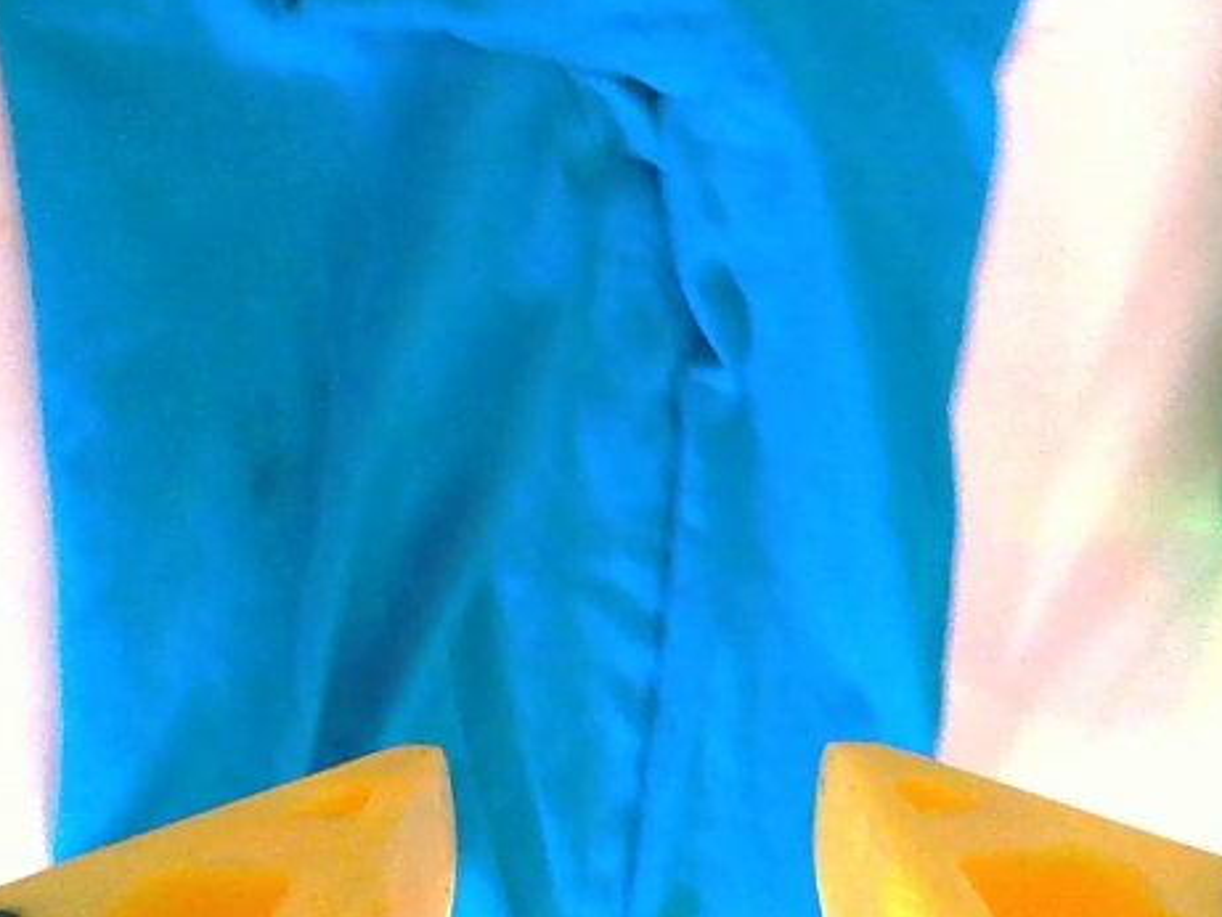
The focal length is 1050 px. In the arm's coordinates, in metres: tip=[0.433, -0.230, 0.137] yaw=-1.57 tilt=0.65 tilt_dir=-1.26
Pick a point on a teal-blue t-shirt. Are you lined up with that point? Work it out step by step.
Teal-blue t-shirt: pixel (510, 306)
Where the gripper would land if it went straight down: (261, 487)
Error right in the picture ≈ 0.051 m
Error up in the picture ≈ 0.026 m
Picture right, in the arm's axes = (cos(yaw), sin(yaw)) = (cos(-1.57), sin(-1.57)) = (0.001, -1.000)
Picture up, in the arm's axes = (-sin(yaw), cos(yaw)) = (1.000, 0.001)
Move = error right × picture right + error up × picture up = 0.051 × (0.001, -1.000) + 0.026 × (1.000, 0.001) = (0.026, -0.051) m
Goal = tip + move = (0.433, -0.230) + (0.026, -0.051) = (0.459, -0.281) m
Length of the move = √(0.026² + (-0.051)²) = 0.057 m
Lined up (within 0.02 m)? 0.057 ≥ 0.02, so no
